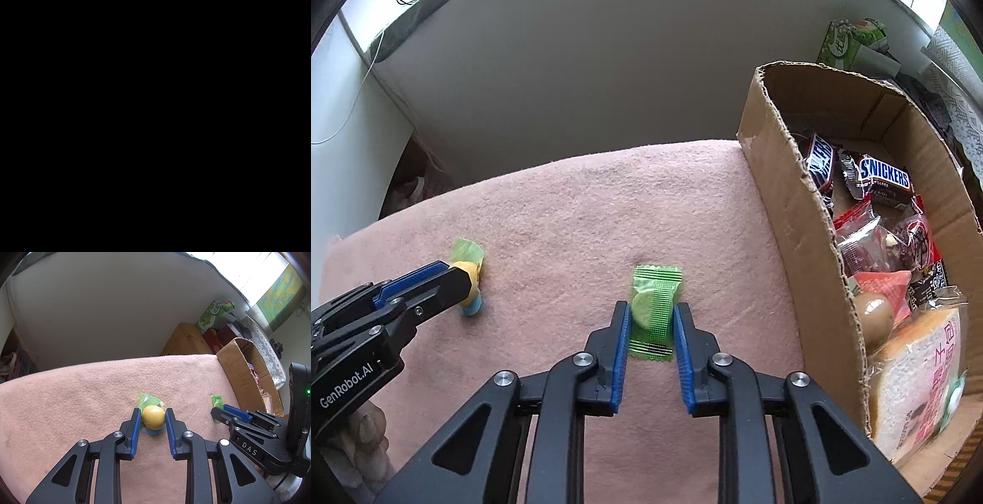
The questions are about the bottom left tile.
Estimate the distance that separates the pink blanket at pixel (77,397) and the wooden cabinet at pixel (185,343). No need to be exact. ~0.72 m.
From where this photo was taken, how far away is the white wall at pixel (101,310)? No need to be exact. ~0.45 m.
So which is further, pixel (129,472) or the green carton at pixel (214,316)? The green carton at pixel (214,316).
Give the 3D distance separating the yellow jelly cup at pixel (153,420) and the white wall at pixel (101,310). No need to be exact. ~0.56 m.
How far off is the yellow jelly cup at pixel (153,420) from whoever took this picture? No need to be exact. ~0.12 m.
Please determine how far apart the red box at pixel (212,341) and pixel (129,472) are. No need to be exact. ~0.79 m.
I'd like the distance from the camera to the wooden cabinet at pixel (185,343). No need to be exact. ~0.72 m.
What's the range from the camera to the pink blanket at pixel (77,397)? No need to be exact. ~0.12 m.
